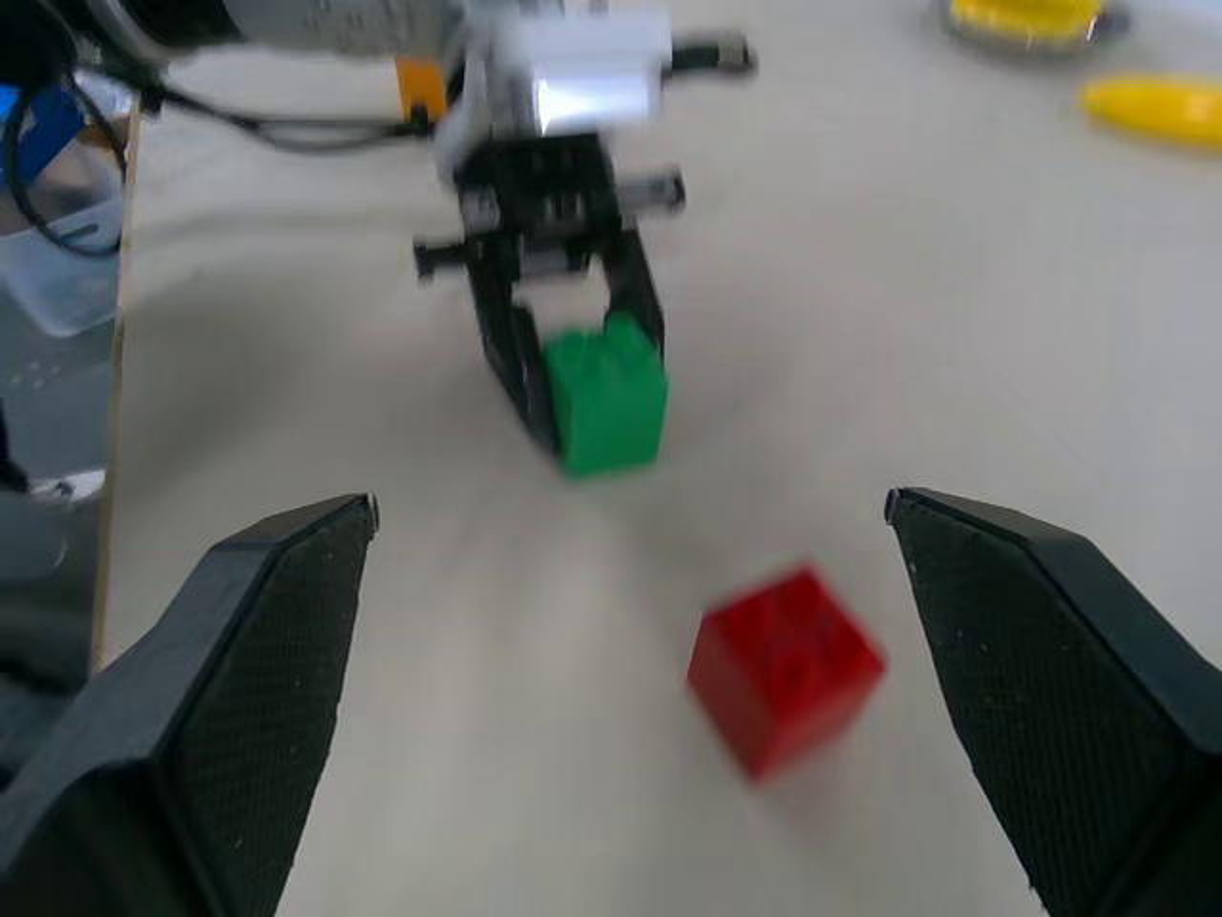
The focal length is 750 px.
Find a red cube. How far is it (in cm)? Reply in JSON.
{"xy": [783, 665], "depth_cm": 16.6}
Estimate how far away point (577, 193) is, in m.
0.24
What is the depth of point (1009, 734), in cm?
7.5
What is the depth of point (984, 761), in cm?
7.9
